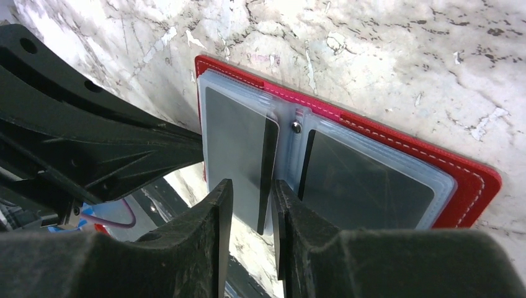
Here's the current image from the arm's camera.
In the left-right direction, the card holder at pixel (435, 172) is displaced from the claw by 6.7 centimetres to the right.
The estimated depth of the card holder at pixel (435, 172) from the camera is 9.5 centimetres.
